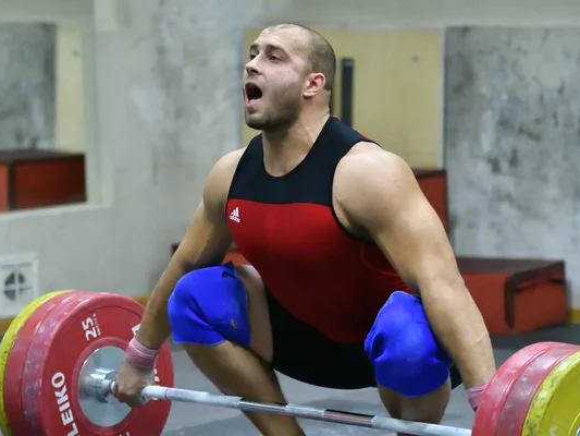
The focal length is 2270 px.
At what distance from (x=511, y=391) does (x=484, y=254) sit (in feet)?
19.3

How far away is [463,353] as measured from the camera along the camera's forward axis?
432 centimetres

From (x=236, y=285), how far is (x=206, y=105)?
5.43 meters

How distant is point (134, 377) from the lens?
17.5ft

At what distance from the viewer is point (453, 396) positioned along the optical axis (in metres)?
7.38

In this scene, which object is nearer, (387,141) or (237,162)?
(237,162)

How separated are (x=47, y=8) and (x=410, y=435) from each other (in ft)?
16.7

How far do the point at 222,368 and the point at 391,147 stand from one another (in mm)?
5189

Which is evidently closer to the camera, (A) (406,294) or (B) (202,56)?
(A) (406,294)

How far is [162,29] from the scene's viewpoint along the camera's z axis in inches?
400

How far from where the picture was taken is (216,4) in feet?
34.0

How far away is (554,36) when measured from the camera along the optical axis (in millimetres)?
9445

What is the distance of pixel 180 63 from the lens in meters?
10.3

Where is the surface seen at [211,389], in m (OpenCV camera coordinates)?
(-0.26, 0.57, 7.60)

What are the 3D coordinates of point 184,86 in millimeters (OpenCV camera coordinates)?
(-481, -597, 10323)

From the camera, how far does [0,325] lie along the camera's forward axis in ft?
30.3

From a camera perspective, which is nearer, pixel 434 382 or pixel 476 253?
pixel 434 382

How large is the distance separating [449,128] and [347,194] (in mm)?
5389

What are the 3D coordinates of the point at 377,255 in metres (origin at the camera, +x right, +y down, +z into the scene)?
(0.18, 0.08, 4.74)

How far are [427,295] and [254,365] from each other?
775 mm

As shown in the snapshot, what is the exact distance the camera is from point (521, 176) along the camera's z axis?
31.9 ft
